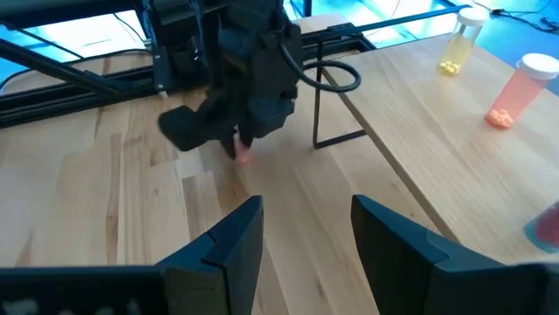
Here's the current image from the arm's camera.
The direction the pink bottle at 536,71 must move sideways to be horizontally centred in the image is left.
For the yellow bottle at 472,16 to line up with the gripper, a person would need to move it in this view to the left.
Along the image's vertical axis, the yellow bottle at 472,16 is displaced from the pink bottle at 536,71 in this direction: up.
